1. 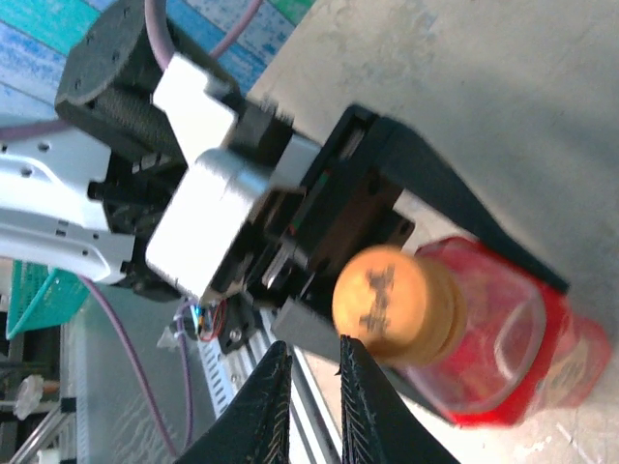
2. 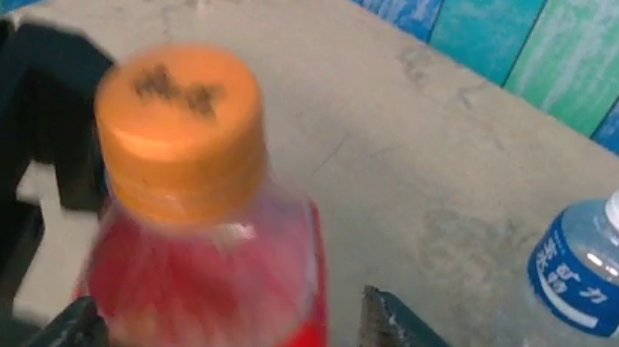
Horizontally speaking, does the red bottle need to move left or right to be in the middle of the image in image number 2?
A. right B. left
A

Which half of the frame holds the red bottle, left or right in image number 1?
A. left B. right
B

